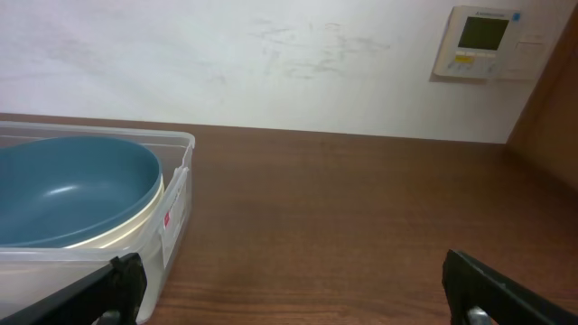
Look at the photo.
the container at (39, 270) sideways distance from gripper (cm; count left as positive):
16.3
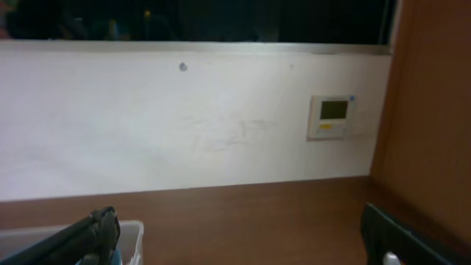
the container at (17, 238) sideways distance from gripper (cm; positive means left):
32.5
